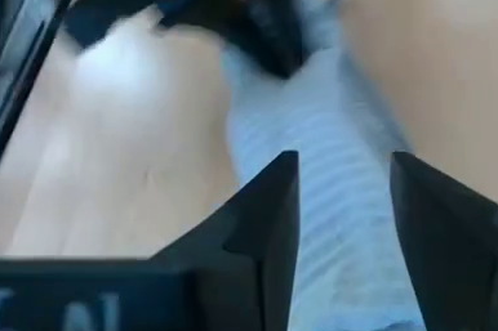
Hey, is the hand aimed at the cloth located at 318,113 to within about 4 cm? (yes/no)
Yes
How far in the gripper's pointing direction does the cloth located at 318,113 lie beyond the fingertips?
9.9 cm
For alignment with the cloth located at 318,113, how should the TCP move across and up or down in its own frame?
Left 0.3 cm; down 2.1 cm
